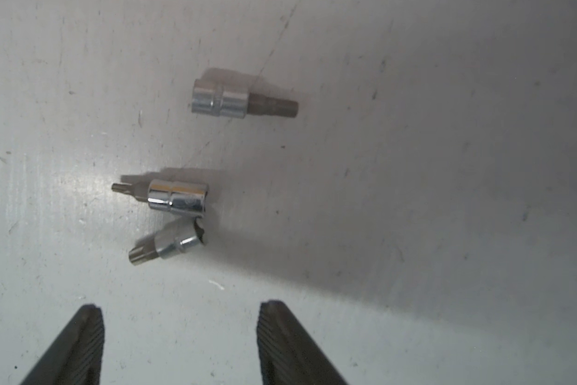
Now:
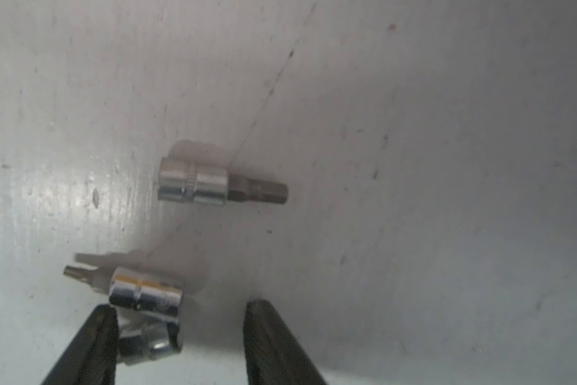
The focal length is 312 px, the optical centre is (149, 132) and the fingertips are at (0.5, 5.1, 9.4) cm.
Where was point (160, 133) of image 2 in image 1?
[195, 62]
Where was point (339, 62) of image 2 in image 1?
out of view
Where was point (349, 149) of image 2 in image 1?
[351, 73]
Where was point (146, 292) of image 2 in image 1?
[176, 197]
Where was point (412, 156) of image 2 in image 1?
[406, 78]
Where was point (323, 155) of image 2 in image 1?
[330, 77]
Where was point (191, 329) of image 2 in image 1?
[215, 234]
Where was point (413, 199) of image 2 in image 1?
[408, 116]
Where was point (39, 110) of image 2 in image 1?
[100, 45]
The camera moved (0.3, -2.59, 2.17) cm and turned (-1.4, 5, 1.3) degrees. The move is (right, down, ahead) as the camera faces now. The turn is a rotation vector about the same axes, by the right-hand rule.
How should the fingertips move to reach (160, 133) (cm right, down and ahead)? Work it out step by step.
In image 1: (195, 62)
Lens distortion: small
Corrected for the turn = (195, 62) rotated by (1.4, -5, -1.3) degrees = (166, 54)
Disparity in y = 54 - 133 = -79 px
Pixels from centre = 54 - 132 = -78 px
Depth = (focal length * move down - pixels from centre * move ahead) / disparity = (312 * (-2.59) - (-78) * 2.17) / (-79) = (-808.08 - (-169.26)) / (-79) = -638.82 / (-79) = 8.1 cm
Right of the camera = (x - centre x) * depth / focal length = (160 - 149) * 8.1 / 312 = 0.3 cm
Down from the camera = (y - centre y) * depth / focal length = (133 - 132) * 8.1 / 312 = 0.0 cm
From the fingertips = (right, down, depth) - fingertips = (0.3, 0.0, 8.1) - (0.5, 5.1, 9.4) = (-0.2, -5.1, -1.3) cm
Would the fingertips close on that exact spot? no
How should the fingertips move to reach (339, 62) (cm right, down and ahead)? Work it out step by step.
In image 1: out of view, so can't triangulate
Estimated depth ~ 7.9 cm
Right of the camera = (x - centre x) * depth / focal length = (339 - 149) * 7.9 / 312 = 4.8 cm
Down from the camera = (y - centre y) * depth / focal length = (62 - 132) * 7.9 / 312 = -1.8 cm
From the fingertips = (right, down, depth) - fingertips = (4.8, -1.8, 7.9) - (0.5, 5.1, 9.4) = (4.3, -6.9, -1.5) cm
Would the fingertips close on that exact spot? no
